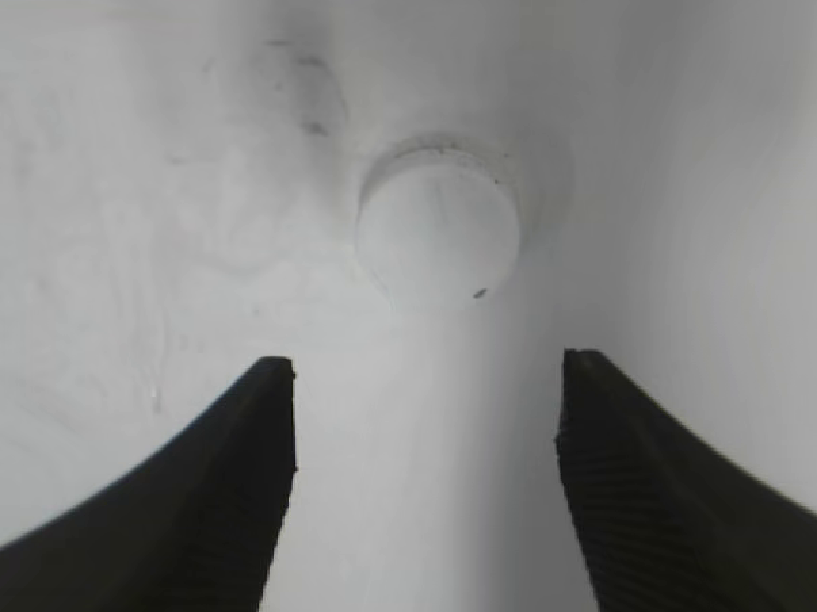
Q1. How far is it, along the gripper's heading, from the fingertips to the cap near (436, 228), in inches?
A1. 1.9 inches.

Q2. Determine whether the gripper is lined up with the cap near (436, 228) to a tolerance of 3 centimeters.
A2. Yes.

